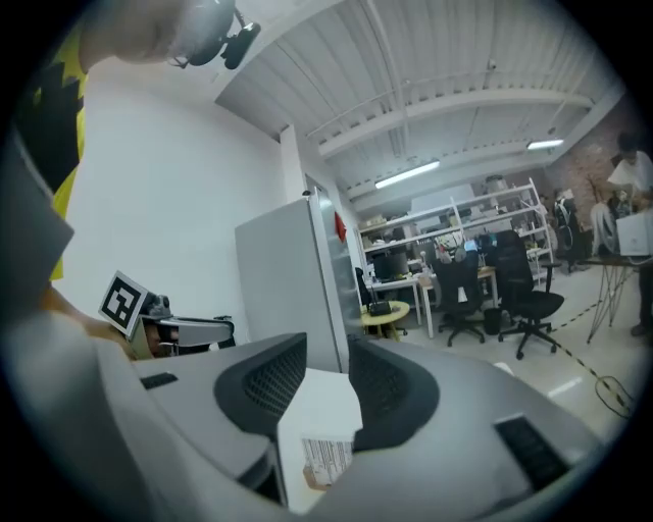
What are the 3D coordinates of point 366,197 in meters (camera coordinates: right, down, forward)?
(0.959, -1.466, 3.543)

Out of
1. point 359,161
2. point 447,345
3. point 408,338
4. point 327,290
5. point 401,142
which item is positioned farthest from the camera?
point 359,161

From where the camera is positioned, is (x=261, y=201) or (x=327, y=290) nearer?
(x=327, y=290)

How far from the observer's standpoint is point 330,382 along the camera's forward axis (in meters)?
0.434

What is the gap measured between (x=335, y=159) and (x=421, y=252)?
206.0 cm

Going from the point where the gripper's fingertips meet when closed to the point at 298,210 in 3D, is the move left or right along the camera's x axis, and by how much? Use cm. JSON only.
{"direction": "left", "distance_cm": 12.3}

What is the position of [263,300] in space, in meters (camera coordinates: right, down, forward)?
(-0.326, 0.220, 0.746)

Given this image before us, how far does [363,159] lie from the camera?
94.09 inches

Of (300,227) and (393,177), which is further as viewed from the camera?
(393,177)

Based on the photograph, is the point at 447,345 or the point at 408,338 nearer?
the point at 447,345

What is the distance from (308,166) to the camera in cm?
157.1

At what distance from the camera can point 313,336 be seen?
2.098ft

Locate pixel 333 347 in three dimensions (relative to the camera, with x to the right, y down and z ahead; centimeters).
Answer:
(2.5, 38.3, 60.5)

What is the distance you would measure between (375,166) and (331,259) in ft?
9.285

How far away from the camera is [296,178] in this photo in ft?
4.714

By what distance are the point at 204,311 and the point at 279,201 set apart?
1098mm

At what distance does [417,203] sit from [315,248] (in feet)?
13.315

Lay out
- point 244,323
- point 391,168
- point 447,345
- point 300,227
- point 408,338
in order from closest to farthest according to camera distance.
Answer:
1. point 300,227
2. point 244,323
3. point 447,345
4. point 408,338
5. point 391,168

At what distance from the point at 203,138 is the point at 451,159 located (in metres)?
3.865

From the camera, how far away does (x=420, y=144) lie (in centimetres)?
203.2

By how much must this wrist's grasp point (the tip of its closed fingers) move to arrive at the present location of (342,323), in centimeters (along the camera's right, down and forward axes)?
(6.7, 20.9, 47.4)

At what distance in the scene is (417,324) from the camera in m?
2.071

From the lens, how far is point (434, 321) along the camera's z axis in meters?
1.978

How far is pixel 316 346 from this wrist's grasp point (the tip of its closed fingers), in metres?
0.630

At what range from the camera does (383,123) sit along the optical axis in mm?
1492

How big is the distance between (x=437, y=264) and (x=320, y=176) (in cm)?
170.0

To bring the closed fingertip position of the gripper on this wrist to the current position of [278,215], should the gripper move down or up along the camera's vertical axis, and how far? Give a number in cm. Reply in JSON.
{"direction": "up", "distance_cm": 25.7}
